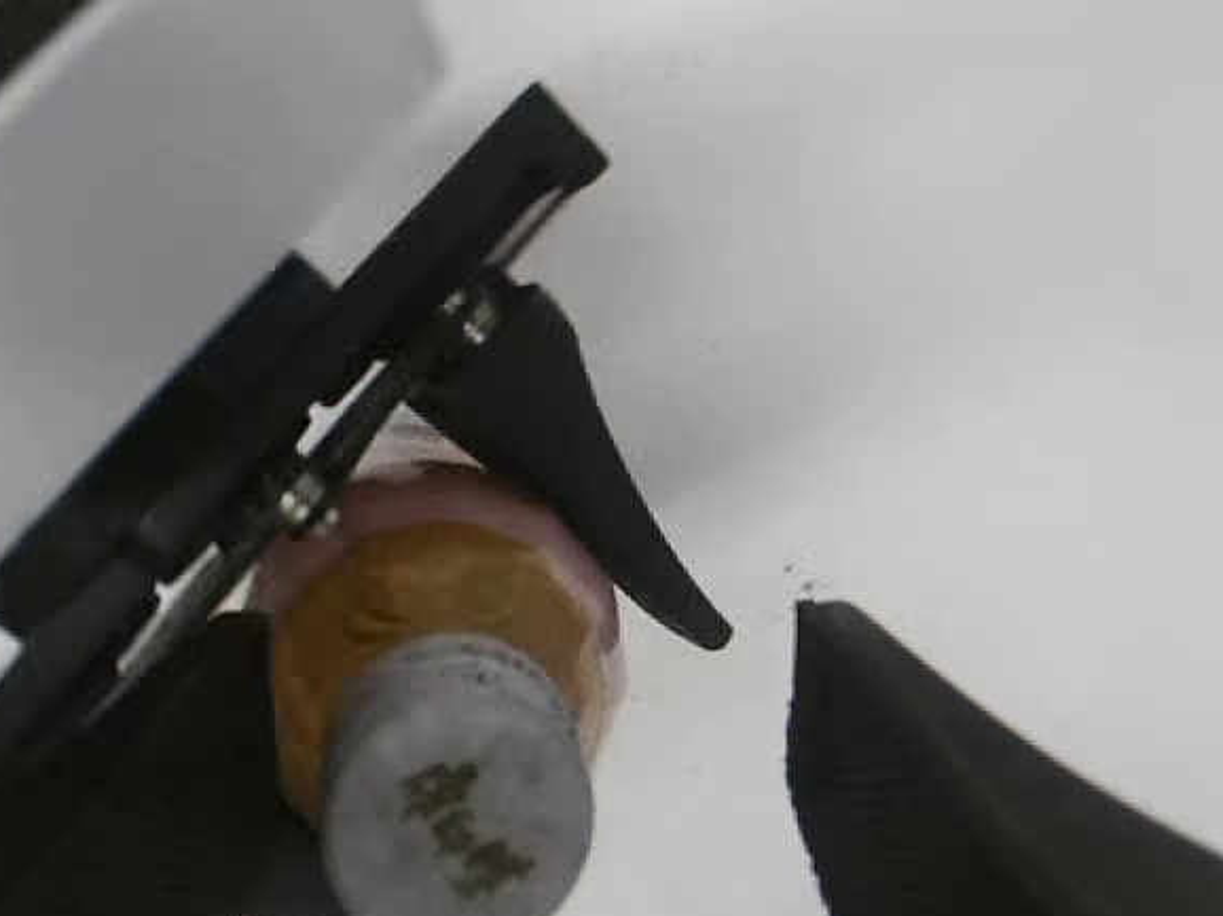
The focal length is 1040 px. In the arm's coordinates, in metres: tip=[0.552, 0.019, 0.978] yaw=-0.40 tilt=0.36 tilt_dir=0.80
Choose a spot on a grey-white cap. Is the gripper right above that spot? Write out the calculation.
Grey-white cap: pixel (458, 794)
Where the gripper would land: (541, 686)
Offset right in the image ≈ -0.011 m
Offset up in the image ≈ -0.004 m
Image right, in the arm's axes = (cos(yaw), sin(yaw)) = (cos(-0.40), sin(-0.40)) = (0.921, -0.389)
Image up, in the arm's axes = (-sin(yaw), cos(yaw)) = (0.389, 0.921)
Move = offset right · image right + offset up · image up = -0.011 · (0.921, -0.389) + (-0.004) · (0.389, 0.921) = (-0.012, 0.001) m
New position = tip + move = (0.552, 0.019) + (-0.012, 0.001) = (0.540, 0.020) m
Distance to move = √((-0.012)² + 0.001²) = 0.012 m
Lined up (within 0.02 m)? 0.012 < 0.02, so yes
